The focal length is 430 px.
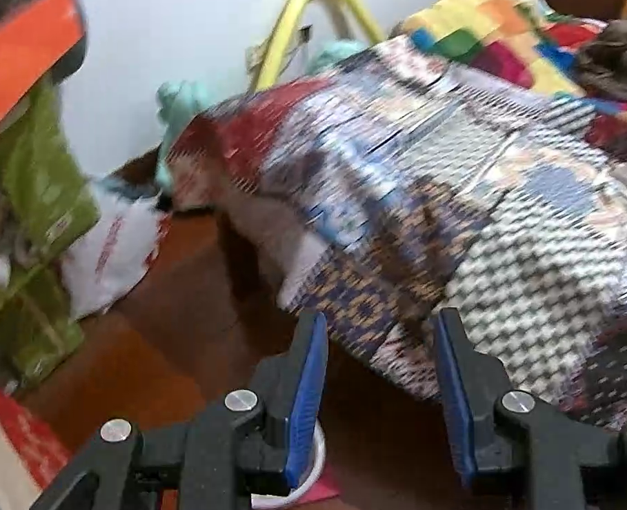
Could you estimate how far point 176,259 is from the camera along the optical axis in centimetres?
104.8

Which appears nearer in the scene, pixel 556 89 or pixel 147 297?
pixel 556 89

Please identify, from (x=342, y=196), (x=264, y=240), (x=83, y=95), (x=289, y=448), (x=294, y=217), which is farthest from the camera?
(x=83, y=95)

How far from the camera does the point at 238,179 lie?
0.61 m

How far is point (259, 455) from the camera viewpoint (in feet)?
0.24

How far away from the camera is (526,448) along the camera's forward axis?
2.50 inches

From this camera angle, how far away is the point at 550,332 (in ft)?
1.45

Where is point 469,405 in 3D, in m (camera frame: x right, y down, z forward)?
(0.030, 0.030, 0.076)

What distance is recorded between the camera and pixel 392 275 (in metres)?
0.53

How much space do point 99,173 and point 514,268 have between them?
1117 millimetres

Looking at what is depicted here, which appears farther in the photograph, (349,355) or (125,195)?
(125,195)

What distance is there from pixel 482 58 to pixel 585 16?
2.28m

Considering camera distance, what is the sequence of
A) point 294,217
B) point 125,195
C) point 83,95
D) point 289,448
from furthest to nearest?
point 125,195 > point 83,95 > point 294,217 > point 289,448

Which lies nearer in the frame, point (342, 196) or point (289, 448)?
point (289, 448)

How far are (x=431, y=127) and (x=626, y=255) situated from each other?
34.6 cm

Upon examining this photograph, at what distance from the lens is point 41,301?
0.74 meters

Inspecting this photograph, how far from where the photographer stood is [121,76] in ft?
3.29

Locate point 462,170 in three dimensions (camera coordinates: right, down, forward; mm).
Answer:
(209, -119, 562)

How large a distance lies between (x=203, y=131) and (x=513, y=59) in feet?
2.26

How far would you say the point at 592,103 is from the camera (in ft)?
2.18

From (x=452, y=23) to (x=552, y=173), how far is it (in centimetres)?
53.4

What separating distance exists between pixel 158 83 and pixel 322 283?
913 mm

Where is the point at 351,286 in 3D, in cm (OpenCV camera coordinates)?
(4.8, 4.0, 53.7)
